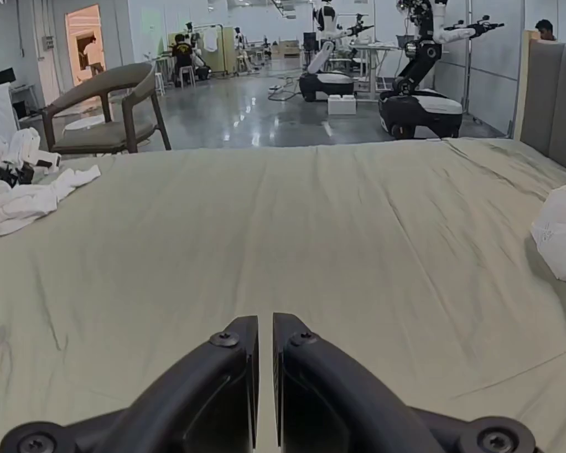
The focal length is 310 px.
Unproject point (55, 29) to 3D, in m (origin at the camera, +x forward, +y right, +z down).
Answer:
(5.204, -5.556, -4.587)

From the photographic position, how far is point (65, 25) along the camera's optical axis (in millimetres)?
5143

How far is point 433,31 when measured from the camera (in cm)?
194.3

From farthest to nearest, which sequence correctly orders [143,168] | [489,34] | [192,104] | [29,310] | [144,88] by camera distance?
[192,104] → [489,34] → [144,88] → [143,168] → [29,310]

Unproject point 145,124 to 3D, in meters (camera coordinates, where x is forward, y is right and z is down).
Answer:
(1.486, -0.724, -0.520)

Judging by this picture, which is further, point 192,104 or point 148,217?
point 192,104

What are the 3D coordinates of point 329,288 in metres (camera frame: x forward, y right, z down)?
(0.418, 0.062, 0.085)

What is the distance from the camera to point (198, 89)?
18.112 feet

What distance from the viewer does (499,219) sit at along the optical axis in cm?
51.4

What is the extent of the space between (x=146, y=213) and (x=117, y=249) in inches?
5.09

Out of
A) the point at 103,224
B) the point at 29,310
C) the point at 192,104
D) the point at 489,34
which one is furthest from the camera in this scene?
the point at 192,104

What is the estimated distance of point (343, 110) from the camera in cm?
319.8

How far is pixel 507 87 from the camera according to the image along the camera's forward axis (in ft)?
6.83

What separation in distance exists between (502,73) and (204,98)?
432.6 cm

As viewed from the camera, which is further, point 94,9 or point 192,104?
point 94,9

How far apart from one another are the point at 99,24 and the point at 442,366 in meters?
7.98

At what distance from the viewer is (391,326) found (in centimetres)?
35.5

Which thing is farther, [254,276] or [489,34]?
[489,34]

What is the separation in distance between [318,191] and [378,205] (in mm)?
132

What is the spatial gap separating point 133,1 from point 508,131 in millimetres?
7204

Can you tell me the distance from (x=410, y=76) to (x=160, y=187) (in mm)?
2322

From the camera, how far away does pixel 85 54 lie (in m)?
5.63

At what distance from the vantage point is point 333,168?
0.76m
